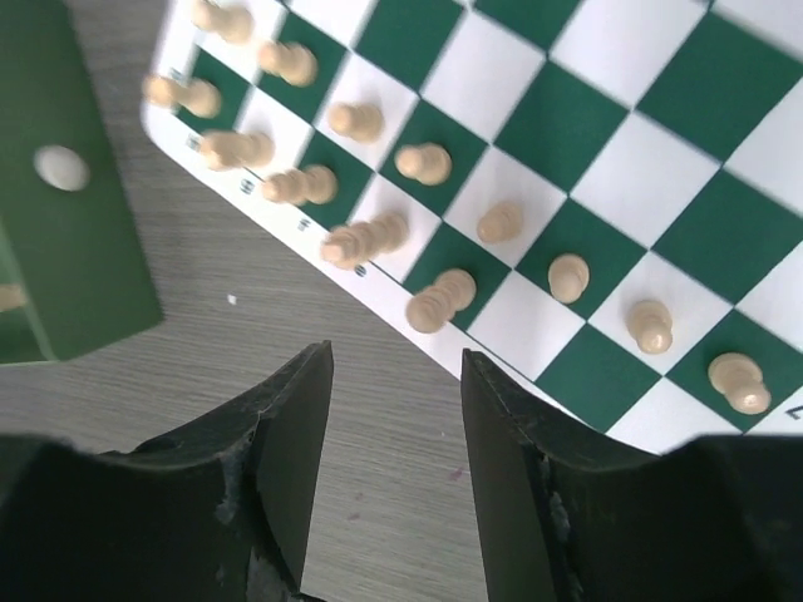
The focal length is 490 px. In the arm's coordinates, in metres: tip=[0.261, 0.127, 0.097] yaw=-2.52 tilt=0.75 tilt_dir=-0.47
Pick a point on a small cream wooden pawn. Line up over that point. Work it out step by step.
Small cream wooden pawn: at (453, 291)
Going straight down, the gripper lands at: (430, 332)
Offset right in the image ≈ 0.002 m
Offset up in the image ≈ 0.011 m
Image right, in the arm's axes = (cos(yaw), sin(yaw)) = (cos(-2.52), sin(-2.52)) = (-0.813, -0.582)
Image up, in the arm's axes = (-sin(yaw), cos(yaw)) = (0.582, -0.813)
Move = offset right × image right + offset up × image up = 0.002 × (-0.813, -0.582) + 0.011 × (0.582, -0.813) = (0.005, -0.010) m
Goal = tip + move = (0.261, 0.127) + (0.005, -0.010) = (0.266, 0.117) m
Length of the move = √(0.005² + (-0.010)²) = 0.011 m
Lined up before the move (within 0.02 m)? 0.011 < 0.02, so yes
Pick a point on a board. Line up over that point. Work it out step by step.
Board: at (640, 122)
Going straight down, the gripper lands at: (430, 332)
Offset right in the image ≈ 0.064 m
Offset up in the image ≈ 0.075 m
Image right, in the arm's axes = (cos(yaw), sin(yaw)) = (cos(-2.52), sin(-2.52)) = (-0.813, -0.582)
Image up, in the arm's axes = (-sin(yaw), cos(yaw)) = (0.582, -0.813)
Move = offset right × image right + offset up × image up = 0.064 × (-0.813, -0.582) + 0.075 × (0.582, -0.813) = (-0.008, -0.098) m
Goal = tip + move = (0.261, 0.127) + (-0.008, -0.098) = (0.253, 0.029) m
Length of the move = √((-0.008)² + (-0.098)²) = 0.098 m
Lined up before the move (within 0.02 m)? 0.098 ≥ 0.02, so no
